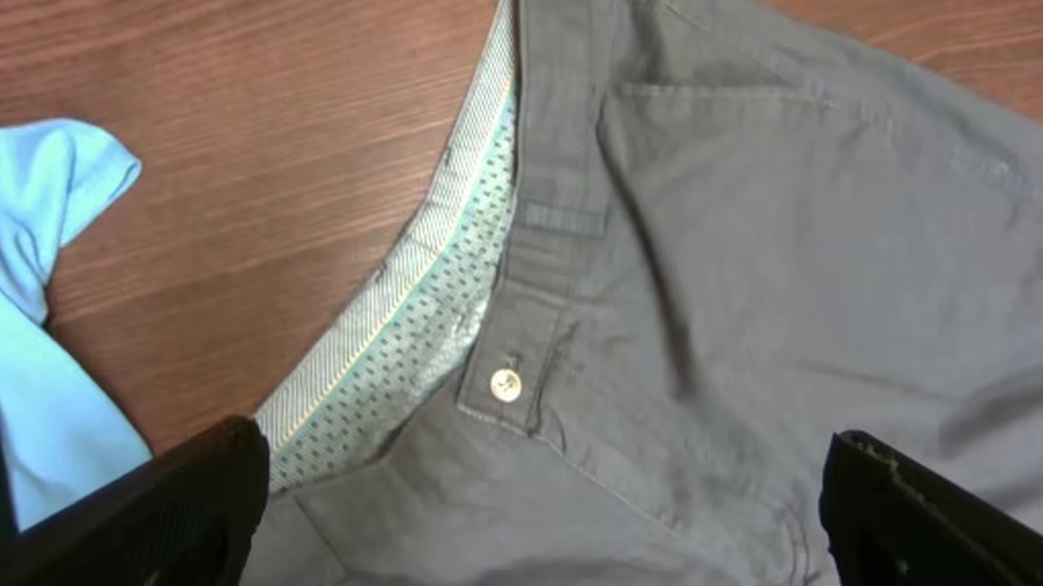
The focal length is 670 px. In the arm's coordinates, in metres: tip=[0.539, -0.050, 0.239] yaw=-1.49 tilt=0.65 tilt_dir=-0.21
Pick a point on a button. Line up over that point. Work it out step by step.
Button: at (503, 384)
Spot straight below the gripper: (438, 365)
Offset right in the image ≈ 0.032 m
Offset up in the image ≈ -0.010 m
Image right, in the arm's axes = (cos(yaw), sin(yaw)) = (cos(-1.49), sin(-1.49)) = (0.081, -0.997)
Image up, in the arm's axes = (-sin(yaw), cos(yaw)) = (0.997, 0.081)
Move = offset right × image right + offset up × image up = 0.032 × (0.081, -0.997) + (-0.010) × (0.997, 0.081) = (-0.007, -0.033) m
Goal = tip + move = (0.539, -0.050) + (-0.007, -0.033) = (0.532, -0.083) m
Length of the move = √((-0.007)² + (-0.033)²) = 0.034 m
Already lined up (within 0.02 m)? 0.034 ≥ 0.02, so no
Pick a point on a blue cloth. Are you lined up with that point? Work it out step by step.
Blue cloth: at (37, 176)
Spot straight below the gripper: (438, 365)
Offset right in the image ≈ -0.179 m
Offset up in the image ≈ 0.081 m
Image right, in the arm's axes = (cos(yaw), sin(yaw)) = (cos(-1.49), sin(-1.49)) = (0.081, -0.997)
Image up, in the arm's axes = (-sin(yaw), cos(yaw)) = (0.997, 0.081)
Move = offset right × image right + offset up × image up = -0.179 × (0.081, -0.997) + 0.081 × (0.997, 0.081) = (0.066, 0.185) m
Goal = tip + move = (0.539, -0.050) + (0.066, 0.185) = (0.605, 0.135) m
Length of the move = √(0.066² + 0.185²) = 0.196 m
Lined up (within 0.02 m)? 0.196 ≥ 0.02, so no
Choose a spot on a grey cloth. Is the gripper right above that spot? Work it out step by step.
Grey cloth: at (821, 256)
Spot straight below the gripper: (438, 365)
Offset right in the image ≈ 0.215 m
Offset up in the image ≈ 0.062 m
Image right, in the arm's axes = (cos(yaw), sin(yaw)) = (cos(-1.49), sin(-1.49)) = (0.081, -0.997)
Image up, in the arm's axes = (-sin(yaw), cos(yaw)) = (0.997, 0.081)
Move = offset right × image right + offset up × image up = 0.215 × (0.081, -0.997) + 0.062 × (0.997, 0.081) = (0.079, -0.209) m
Goal = tip + move = (0.539, -0.050) + (0.079, -0.209) = (0.618, -0.259) m
Length of the move = √(0.079² + (-0.209)²) = 0.223 m
Lined up (within 0.02 m)? 0.223 ≥ 0.02, so no
